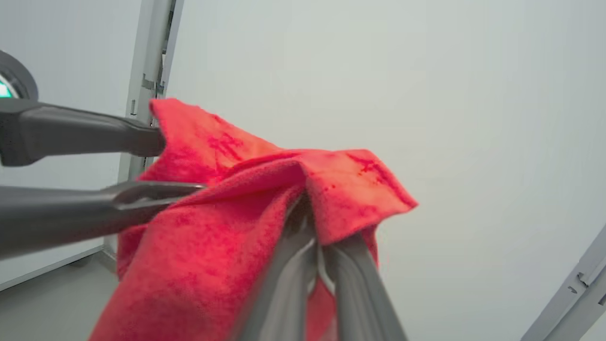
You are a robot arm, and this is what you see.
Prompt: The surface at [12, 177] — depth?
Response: 0.541 meters

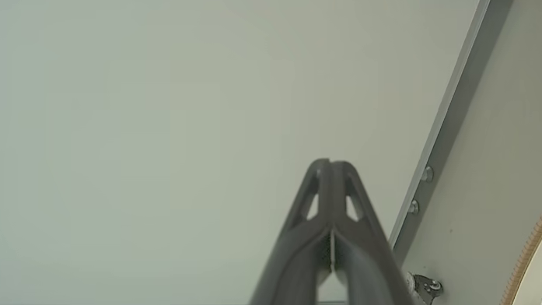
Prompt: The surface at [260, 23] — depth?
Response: 0.658 meters

